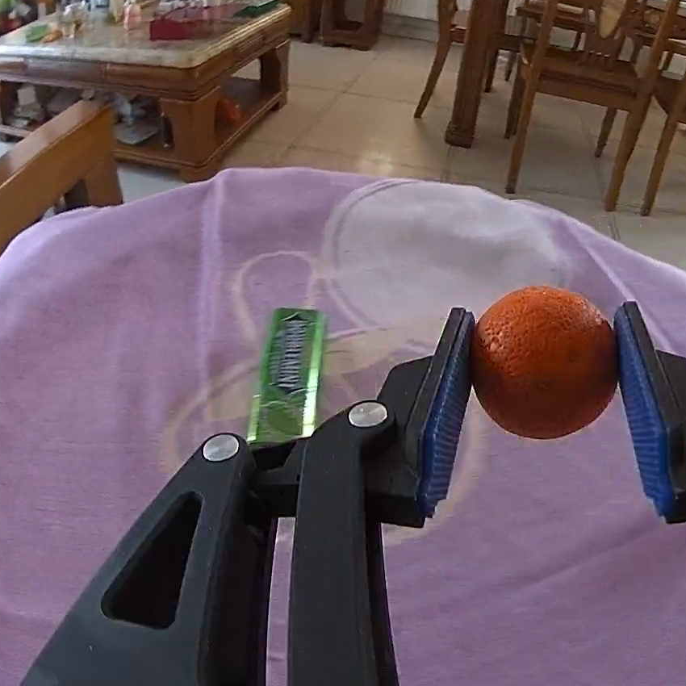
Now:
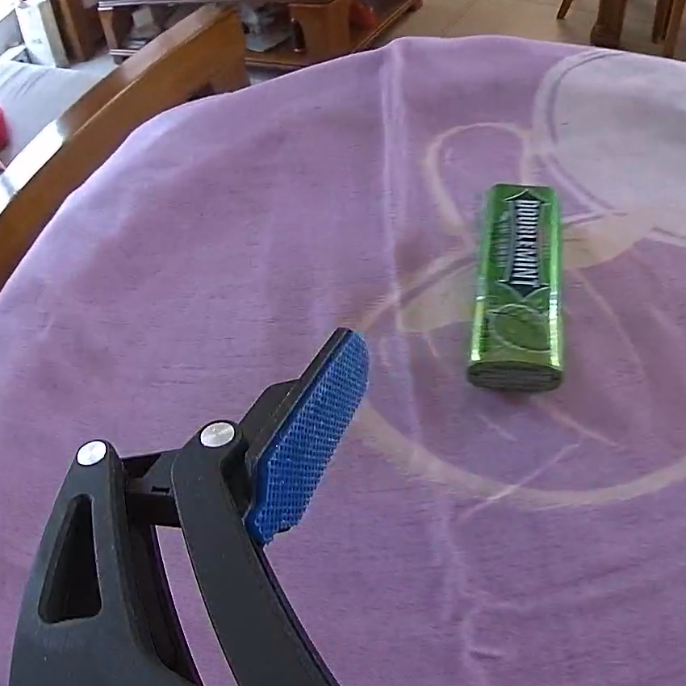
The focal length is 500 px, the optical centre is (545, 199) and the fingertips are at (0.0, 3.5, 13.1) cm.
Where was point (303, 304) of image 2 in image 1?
[142, 397]
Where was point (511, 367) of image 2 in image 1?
[274, 447]
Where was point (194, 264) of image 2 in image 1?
[65, 362]
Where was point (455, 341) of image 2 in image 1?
[245, 427]
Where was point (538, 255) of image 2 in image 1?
[301, 364]
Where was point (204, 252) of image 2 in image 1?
[72, 353]
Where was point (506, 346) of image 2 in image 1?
[270, 432]
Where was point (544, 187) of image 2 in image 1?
[313, 310]
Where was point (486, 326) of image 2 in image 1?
[259, 417]
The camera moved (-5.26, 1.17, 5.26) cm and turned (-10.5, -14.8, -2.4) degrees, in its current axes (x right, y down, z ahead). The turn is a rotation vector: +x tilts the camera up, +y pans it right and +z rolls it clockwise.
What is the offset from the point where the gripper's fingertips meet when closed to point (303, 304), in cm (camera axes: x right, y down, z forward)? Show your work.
Same point in image 1: (142, 397)
Lens distortion: too large to triangulate
Estimated depth ≈ 16.2 cm
Right of the camera ≈ -8.7 cm
Down from the camera ≈ 3.8 cm
From the fingertips = (right, down, depth) - fingertips = (-8.7, 3.8, 16.2) - (0.0, 3.5, 13.1) = (-8.7, 0.3, 3.1) cm
Is that point where the fingertips would close? no
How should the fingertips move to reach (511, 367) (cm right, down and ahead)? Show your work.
Same point in image 1: (274, 447)
Lens distortion: too large to triangulate
Estimated depth ≈ 14.5 cm
Right of the camera ≈ -1.0 cm
Down from the camera ≈ 5.1 cm
From the fingertips = (right, down, depth) - fingertips = (-1.0, 5.1, 14.5) - (0.0, 3.5, 13.1) = (-1.0, 1.6, 1.4) cm
Is that point where the fingertips would close? no
